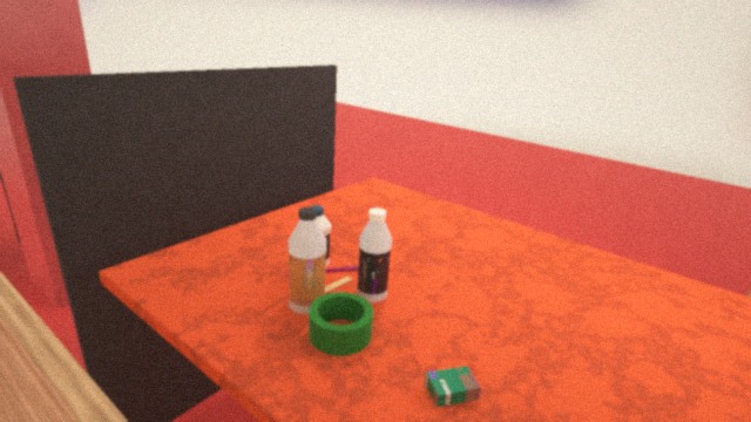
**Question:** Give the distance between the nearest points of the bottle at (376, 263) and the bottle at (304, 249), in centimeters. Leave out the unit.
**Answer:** 6.4

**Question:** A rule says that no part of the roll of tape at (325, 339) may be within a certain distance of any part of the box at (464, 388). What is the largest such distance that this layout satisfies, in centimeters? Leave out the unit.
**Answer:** 11.1

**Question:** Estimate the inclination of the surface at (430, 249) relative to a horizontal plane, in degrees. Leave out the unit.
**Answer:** 0

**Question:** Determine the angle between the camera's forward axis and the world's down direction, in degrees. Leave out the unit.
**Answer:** 67

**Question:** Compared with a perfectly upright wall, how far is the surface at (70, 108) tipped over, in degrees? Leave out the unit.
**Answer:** 0

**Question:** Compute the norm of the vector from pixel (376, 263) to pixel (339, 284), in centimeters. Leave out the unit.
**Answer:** 11.3

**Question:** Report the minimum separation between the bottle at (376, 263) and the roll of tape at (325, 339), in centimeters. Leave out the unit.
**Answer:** 5.5

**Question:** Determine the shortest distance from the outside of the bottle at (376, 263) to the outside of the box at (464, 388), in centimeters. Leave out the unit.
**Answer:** 21.0

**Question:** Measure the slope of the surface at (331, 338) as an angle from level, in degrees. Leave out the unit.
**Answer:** 90

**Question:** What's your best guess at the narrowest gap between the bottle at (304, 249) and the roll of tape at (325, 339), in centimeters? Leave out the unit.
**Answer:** 2.2

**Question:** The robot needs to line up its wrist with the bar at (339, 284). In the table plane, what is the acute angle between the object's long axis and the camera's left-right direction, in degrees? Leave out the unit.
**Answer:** 46

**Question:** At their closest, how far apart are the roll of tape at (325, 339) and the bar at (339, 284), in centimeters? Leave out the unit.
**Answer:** 6.7

